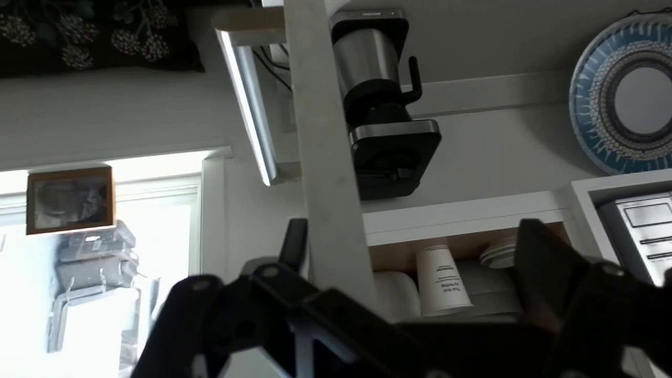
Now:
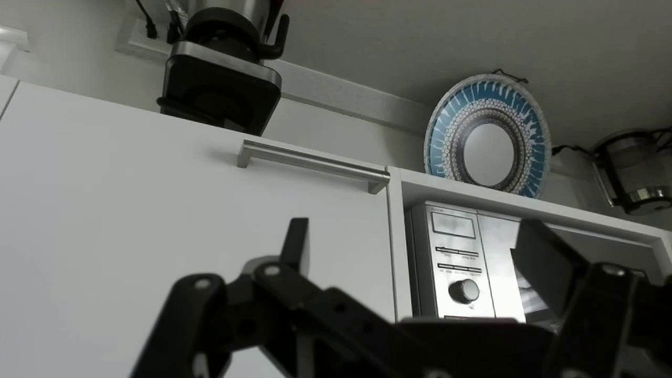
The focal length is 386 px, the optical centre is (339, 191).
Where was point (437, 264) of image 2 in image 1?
[646, 257]
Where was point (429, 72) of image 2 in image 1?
[553, 42]
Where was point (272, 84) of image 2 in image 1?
[433, 132]
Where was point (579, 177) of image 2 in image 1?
out of view
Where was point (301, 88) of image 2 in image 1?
[432, 104]
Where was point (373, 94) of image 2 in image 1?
[498, 82]
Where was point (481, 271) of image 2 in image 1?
out of view
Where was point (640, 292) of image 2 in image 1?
on the gripper
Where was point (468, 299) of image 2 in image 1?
out of view
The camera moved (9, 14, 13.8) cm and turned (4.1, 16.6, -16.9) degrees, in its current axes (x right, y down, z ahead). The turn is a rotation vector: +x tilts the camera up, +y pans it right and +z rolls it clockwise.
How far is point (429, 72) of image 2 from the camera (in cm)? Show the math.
Same point in image 1: (553, 42)
Lens distortion: small
With the camera's turn undone = (553, 42) rotated by (-4.1, -16.6, 16.9) degrees = (447, 132)
Parallax in y = 132 - 72 = 60 px
Pixels from centre = 132 - 191 = -59 px
Depth = (focal length · move down - pixels from centre · move ahead) / parallax = (386 · 14 - (-59) · 13.8) / 60 = (5404 - (-814.2)) / 60 = 6218.2 / 60 = 103.6 cm
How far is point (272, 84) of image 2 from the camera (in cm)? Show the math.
Same point in image 1: (433, 132)
Lens distortion: small
With the camera's turn undone = (433, 132) rotated by (-4.1, -16.6, 16.9) degrees = (329, 174)
Parallax in y = 174 - 84 = 90 px
Pixels from centre = 174 - 191 = -17 px
Depth = (focal length · move down - pixels from centre · move ahead) / parallax = (386 · 14 - (-17) · 13.8) / 90 = (5404 - (-234.6)) / 90 = 5638.6 / 90 = 62.7 cm
